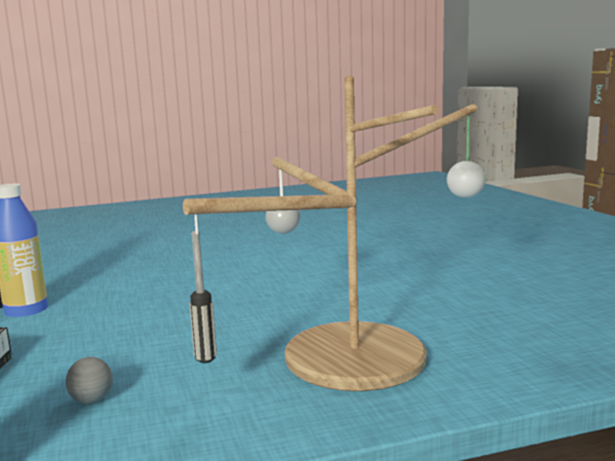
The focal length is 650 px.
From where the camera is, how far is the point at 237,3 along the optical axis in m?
1.545

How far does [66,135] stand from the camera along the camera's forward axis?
1.484 m

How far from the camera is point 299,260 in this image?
102.2cm

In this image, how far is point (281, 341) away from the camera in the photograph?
0.718 metres

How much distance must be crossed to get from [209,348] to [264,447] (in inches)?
3.87

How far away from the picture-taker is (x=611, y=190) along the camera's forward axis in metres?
1.734

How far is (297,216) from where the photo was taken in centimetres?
73.3

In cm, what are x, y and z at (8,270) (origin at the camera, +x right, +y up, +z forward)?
(-38.0, -5.1, 80.0)

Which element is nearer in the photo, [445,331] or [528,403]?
[528,403]

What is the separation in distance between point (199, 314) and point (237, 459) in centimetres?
12.5

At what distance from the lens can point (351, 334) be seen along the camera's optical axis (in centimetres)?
66.0

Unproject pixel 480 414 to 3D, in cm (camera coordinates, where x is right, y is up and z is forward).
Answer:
(14.6, -15.7, 55.9)

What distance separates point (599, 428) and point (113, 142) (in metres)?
1.243

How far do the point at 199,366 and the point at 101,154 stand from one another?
991 millimetres

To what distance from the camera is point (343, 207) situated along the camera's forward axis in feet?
2.034
